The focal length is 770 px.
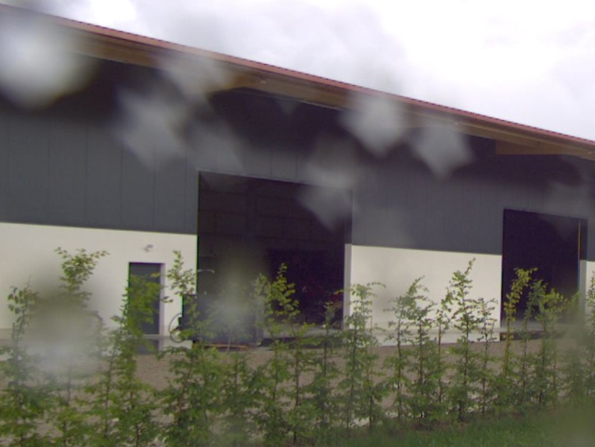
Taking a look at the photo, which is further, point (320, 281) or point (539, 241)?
point (539, 241)

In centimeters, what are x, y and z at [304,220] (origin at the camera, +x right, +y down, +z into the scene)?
(59, -20, 5313)

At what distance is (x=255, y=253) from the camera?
51.0 m

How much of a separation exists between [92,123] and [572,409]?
17472mm

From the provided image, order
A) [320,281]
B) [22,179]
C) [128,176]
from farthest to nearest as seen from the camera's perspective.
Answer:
[320,281]
[128,176]
[22,179]

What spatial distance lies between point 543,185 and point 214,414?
2909cm

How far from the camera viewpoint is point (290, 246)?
5246cm

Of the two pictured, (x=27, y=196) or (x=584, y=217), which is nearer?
(x=27, y=196)

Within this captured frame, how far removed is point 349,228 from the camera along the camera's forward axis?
1120 inches

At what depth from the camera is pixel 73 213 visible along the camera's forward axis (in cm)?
2325

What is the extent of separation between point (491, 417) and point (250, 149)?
18.3 m

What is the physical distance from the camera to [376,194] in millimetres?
28962

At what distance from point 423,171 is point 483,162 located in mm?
3339

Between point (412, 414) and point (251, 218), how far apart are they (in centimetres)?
4208

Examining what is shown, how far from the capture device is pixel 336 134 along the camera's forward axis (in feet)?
92.4

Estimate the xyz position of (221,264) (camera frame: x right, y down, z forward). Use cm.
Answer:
(-462, 251, 4951)

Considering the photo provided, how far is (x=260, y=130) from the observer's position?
26576 mm

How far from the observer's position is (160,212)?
24569 mm

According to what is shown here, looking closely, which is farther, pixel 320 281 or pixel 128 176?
pixel 320 281

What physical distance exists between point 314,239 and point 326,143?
85.0 feet

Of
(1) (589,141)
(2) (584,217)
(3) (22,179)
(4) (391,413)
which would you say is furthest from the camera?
(2) (584,217)

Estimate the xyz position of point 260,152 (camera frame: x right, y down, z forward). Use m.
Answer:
(-1.16, -2.23, 26.48)

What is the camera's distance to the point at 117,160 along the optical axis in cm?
2398
